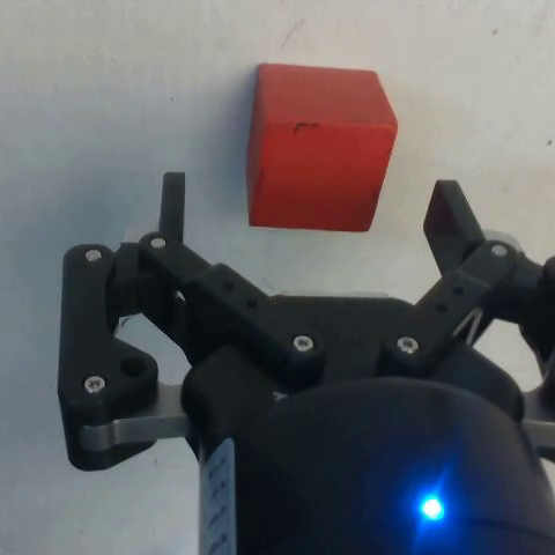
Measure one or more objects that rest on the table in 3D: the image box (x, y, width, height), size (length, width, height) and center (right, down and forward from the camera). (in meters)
- red cube: [247, 64, 151, 167], [0.050, 0.048, 0.052], [0.014, -0.055, 0.291] m

